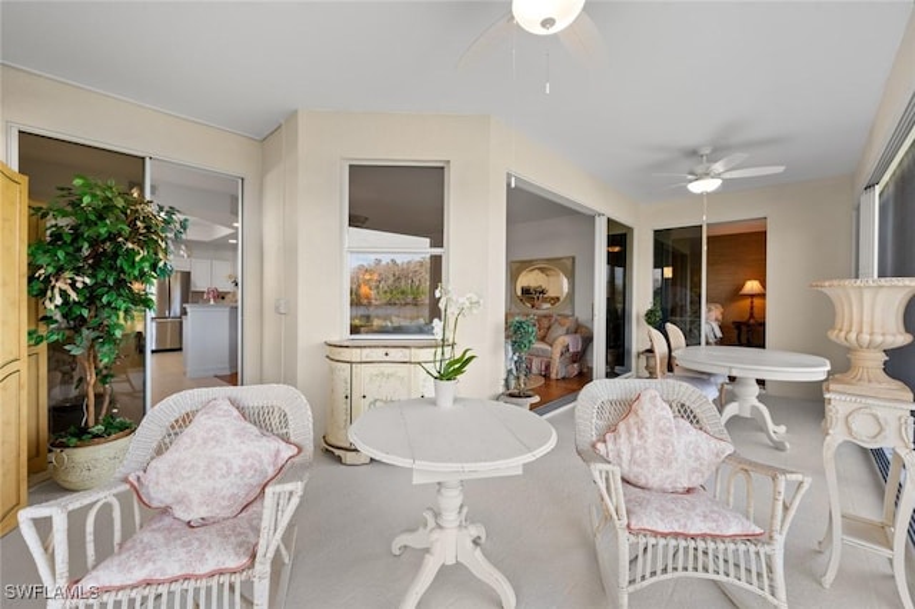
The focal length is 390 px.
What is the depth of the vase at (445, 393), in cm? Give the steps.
Opposite edges: (445, 379), (445, 408)
Physical size ≈ 13.1 cm
Size in the image = 408 − 379 = 29 px
Distance from the camera = focal length × physical size / size in the image = 390 × 13.1 / 29 = 176.2 cm
